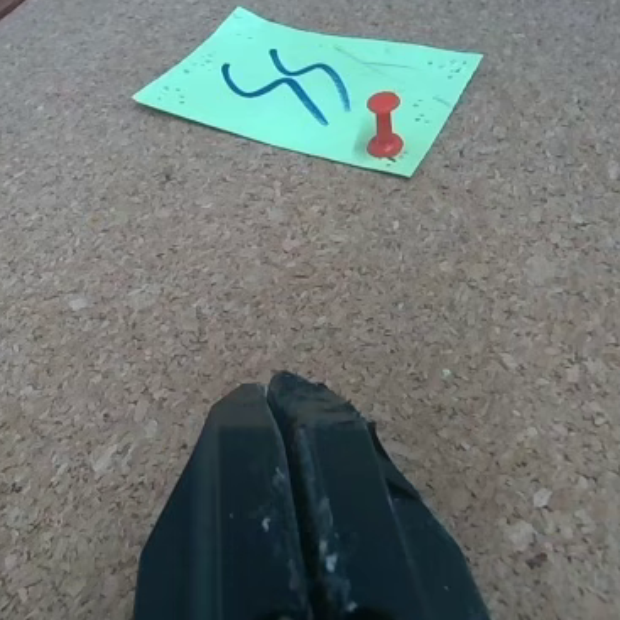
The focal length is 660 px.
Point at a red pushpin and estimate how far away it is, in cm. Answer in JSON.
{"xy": [386, 120], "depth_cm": 14.2}
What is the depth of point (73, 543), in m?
0.10
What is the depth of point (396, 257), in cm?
12.6
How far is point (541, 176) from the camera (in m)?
0.14
